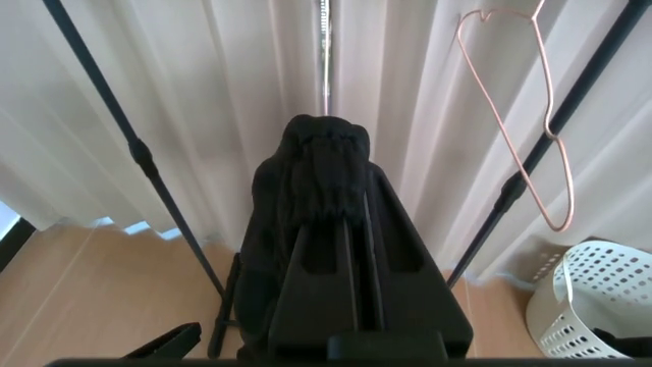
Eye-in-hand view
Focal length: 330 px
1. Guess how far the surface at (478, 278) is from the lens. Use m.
1.295 meters
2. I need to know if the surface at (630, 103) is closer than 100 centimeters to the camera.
Yep
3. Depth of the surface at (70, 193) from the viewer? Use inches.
51.9 inches
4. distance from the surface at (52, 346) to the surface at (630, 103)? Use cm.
184.5 centimeters
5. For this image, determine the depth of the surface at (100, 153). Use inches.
41.8 inches
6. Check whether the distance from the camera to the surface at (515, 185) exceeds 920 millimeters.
Nope
